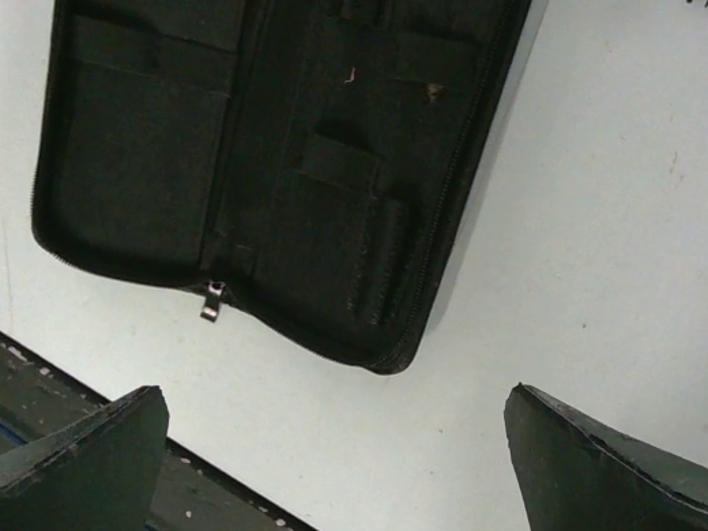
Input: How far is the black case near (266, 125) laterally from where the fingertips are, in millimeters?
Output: left by 33
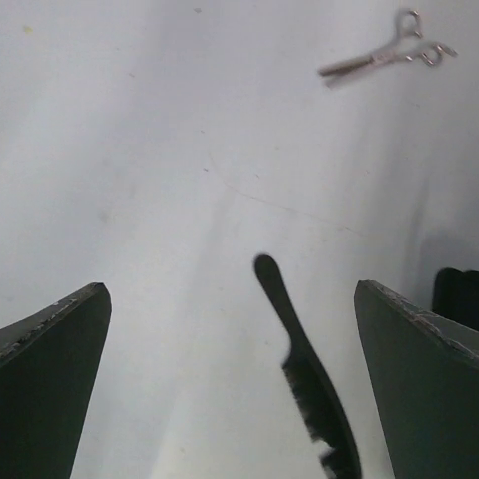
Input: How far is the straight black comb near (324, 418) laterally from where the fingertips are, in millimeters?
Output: right by 76
